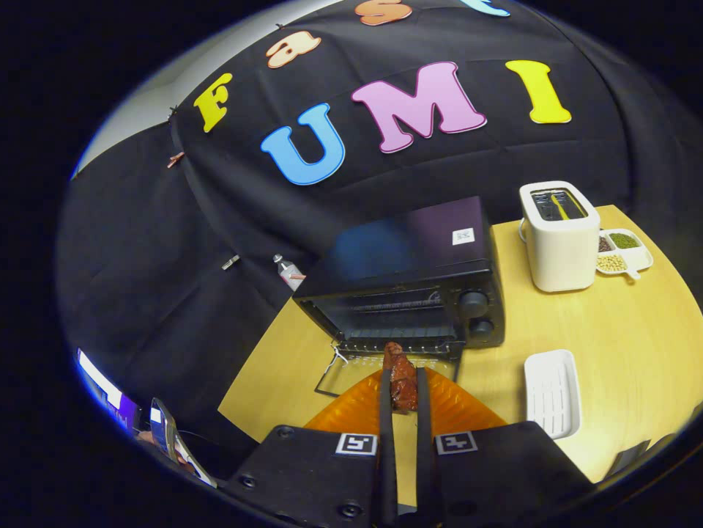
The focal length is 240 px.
Operator: please estimate depth for the ribbed white tray seen at <552, 391>
Options: 309 mm | 942 mm | 540 mm | 177 mm
Robot: 177 mm
Operator: I'm trying to tell which is farther from the camera, pixel <307, 123> or pixel <562, 271>.
Options: pixel <562, 271> | pixel <307, 123>
Robot: pixel <307, 123>
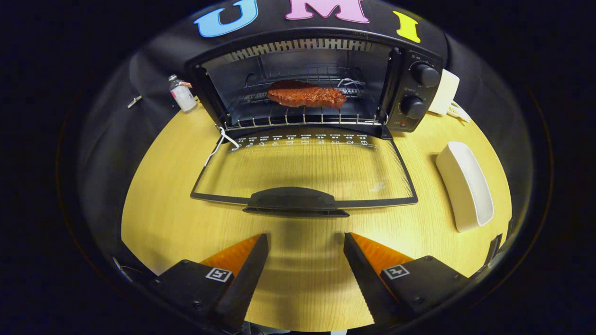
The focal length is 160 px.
Operator: please estimate depth for the dark handle seen at <292, 199>
Options: 85 mm | 169 mm
Robot: 169 mm
Operator: I'm trying to tell which is farther from the camera, the black toaster oven seen at <413, 93> or pixel <245, 88>.
Options: the black toaster oven seen at <413, 93> | pixel <245, 88>
Robot: pixel <245, 88>
